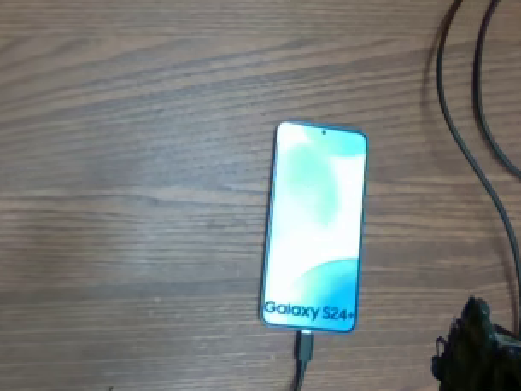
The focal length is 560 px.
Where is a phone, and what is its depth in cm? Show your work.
Pixel: (316, 224)
Edges: (307, 327), (322, 127)
Apparent size = sqrt((322 - 307)**2 + (327 - 127)**2) = 201 px
Real size ~ 15.6 cm
Distance from the camera = focal length * real size / apparent size = 560 * 15.6 / 201 = 43.5 cm
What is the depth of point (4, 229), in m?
0.41
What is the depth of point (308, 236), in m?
0.43
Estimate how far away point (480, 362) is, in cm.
9.0
